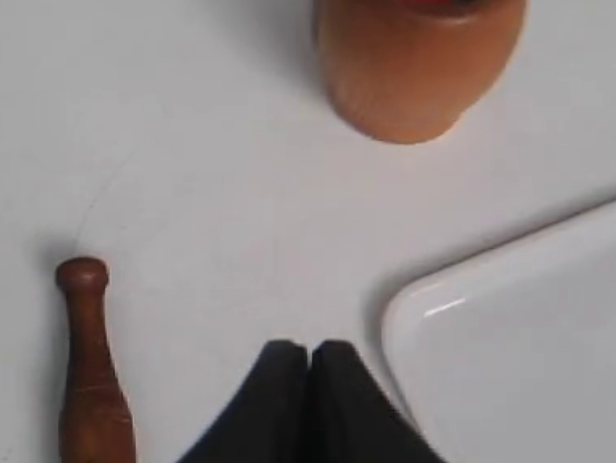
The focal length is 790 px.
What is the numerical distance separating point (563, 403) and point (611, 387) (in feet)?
0.087

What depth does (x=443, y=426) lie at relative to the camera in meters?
0.380

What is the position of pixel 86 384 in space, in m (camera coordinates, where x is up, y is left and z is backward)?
(-0.067, 0.097, -0.351)

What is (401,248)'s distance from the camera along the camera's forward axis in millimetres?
420

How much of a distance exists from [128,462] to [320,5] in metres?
0.226

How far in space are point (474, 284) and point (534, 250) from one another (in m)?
0.038

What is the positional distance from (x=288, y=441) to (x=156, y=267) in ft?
1.072

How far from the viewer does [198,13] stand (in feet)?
1.579

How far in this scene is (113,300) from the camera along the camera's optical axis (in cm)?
39.6

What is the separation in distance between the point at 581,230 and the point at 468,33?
134mm

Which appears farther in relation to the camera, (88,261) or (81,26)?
(81,26)

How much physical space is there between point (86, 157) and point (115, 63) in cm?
6.5

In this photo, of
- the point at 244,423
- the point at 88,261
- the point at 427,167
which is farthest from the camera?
the point at 427,167

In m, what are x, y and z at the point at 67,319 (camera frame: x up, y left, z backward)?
(-0.043, 0.118, -0.390)

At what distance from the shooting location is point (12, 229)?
40.9cm

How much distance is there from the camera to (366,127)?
1.428 ft

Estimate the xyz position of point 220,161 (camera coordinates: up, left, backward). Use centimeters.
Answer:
(3.9, 4.8, -43.6)

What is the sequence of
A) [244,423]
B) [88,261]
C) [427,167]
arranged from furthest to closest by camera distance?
[427,167], [88,261], [244,423]

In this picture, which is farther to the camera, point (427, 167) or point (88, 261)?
point (427, 167)

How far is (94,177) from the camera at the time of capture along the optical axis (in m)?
0.426

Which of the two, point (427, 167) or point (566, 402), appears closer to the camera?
point (566, 402)

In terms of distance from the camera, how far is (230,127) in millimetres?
446

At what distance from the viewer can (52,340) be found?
1.264ft
